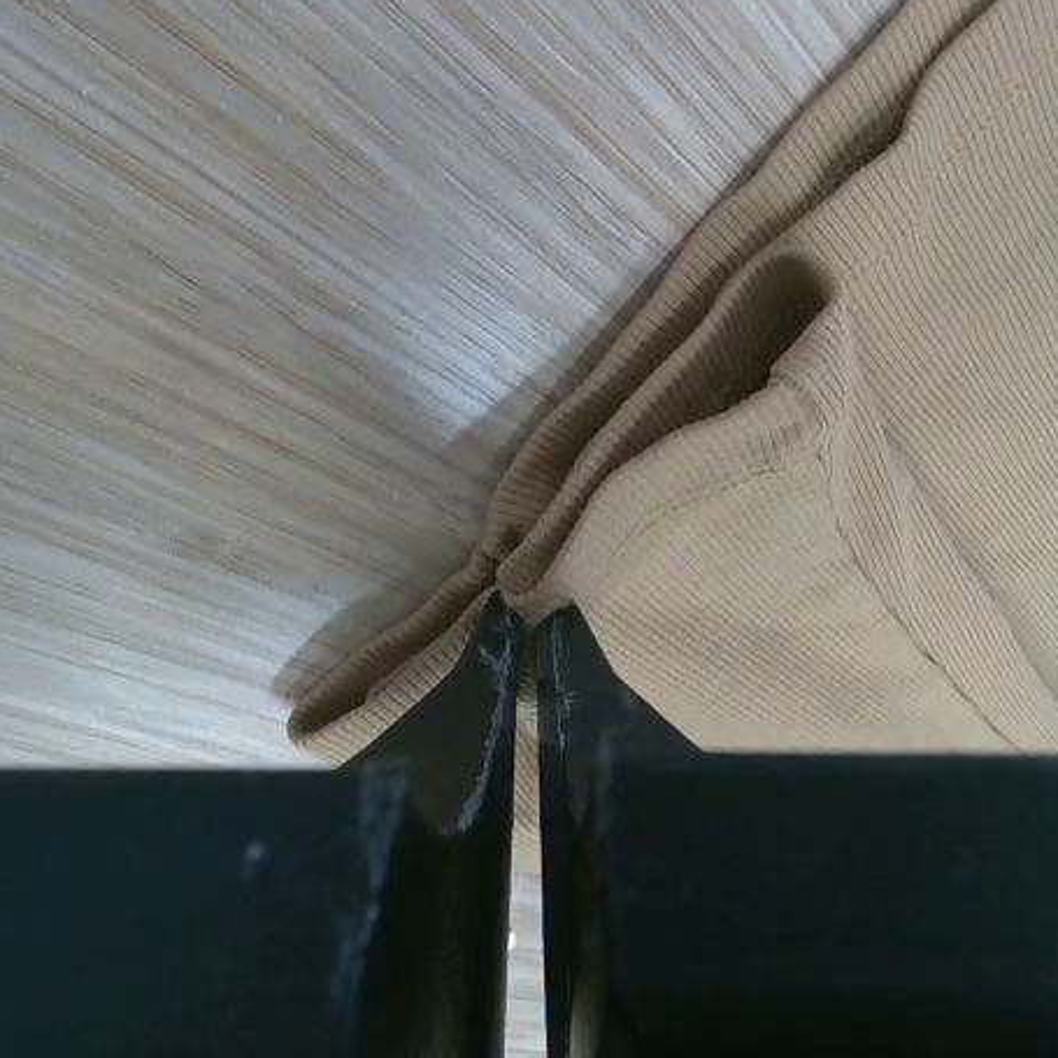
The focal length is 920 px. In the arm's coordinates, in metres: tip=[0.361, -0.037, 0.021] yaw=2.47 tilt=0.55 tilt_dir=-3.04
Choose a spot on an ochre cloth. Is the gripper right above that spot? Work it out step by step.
Ochre cloth: pixel (928, 466)
Going straight down, the gripper lands at: (512, 586)
Offset right in the picture ≈ 0.089 m
Offset up in the picture ≈ 0.007 m
Picture right, in the arm's axes = (cos(yaw), sin(yaw)) = (cos(2.47), sin(2.47)) = (-0.783, 0.622)
Picture up, in the arm's axes = (-sin(yaw), cos(yaw)) = (-0.622, -0.783)
Move = offset right · picture right + offset up · picture up = 0.089 · (-0.783, 0.622) + 0.007 · (-0.622, -0.783) = (-0.074, 0.050) m
New position = tip + move = (0.361, -0.037) + (-0.074, 0.050) = (0.287, 0.013) m
Distance to move = √((-0.074)² + 0.050²) = 0.089 m
Lined up (within 0.02 m)? 0.089 ≥ 0.02, so no
